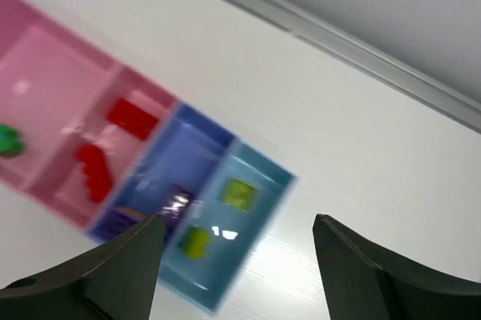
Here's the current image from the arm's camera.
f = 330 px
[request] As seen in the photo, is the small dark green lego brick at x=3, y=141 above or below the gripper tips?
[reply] above
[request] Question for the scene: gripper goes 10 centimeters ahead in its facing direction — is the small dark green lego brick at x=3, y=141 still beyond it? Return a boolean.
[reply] true
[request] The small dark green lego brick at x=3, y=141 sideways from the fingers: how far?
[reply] 0.256 meters left
